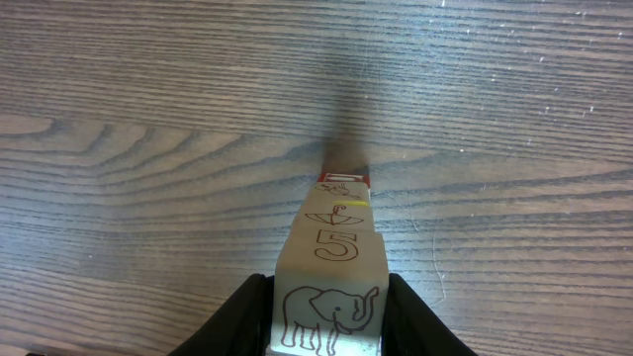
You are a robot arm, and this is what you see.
elephant cube visible: Yes
tower visible: Yes
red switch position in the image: No red switch visible
